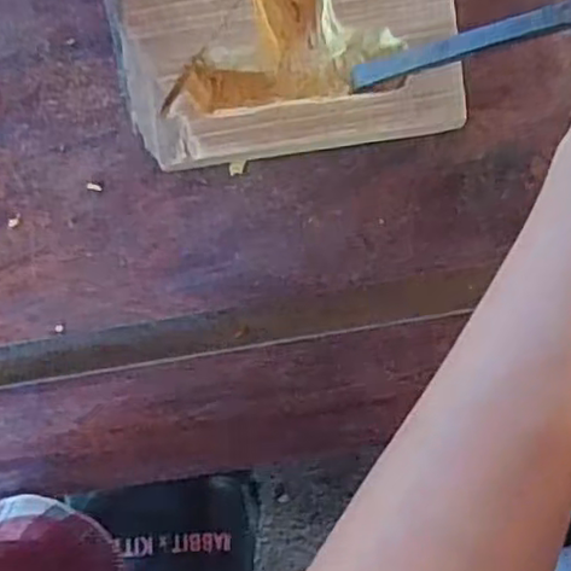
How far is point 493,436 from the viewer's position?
0.670 feet

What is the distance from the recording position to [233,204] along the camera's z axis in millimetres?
351

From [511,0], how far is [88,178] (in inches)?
7.93

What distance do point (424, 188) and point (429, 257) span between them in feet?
0.10

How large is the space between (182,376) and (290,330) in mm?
54

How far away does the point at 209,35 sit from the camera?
32.9 centimetres

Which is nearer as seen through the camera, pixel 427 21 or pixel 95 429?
pixel 427 21

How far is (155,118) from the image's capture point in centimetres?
33.8

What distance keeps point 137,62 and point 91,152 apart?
4.9 cm

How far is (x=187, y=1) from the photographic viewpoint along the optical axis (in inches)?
13.00

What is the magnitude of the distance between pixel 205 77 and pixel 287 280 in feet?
0.31

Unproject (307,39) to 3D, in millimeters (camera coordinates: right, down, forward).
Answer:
(10, -106, 339)

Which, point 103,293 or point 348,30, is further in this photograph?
point 103,293

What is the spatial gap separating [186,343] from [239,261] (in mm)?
45

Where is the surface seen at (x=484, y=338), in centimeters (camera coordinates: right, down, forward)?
(5.6, 1.5, 21.7)

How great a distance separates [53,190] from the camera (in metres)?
0.36

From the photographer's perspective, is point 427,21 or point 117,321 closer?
point 427,21

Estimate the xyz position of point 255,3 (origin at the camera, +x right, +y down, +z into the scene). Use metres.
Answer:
(-0.012, -0.116, 0.328)

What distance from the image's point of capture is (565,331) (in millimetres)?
201

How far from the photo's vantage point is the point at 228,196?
0.35 metres

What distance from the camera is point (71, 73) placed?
1.186 feet
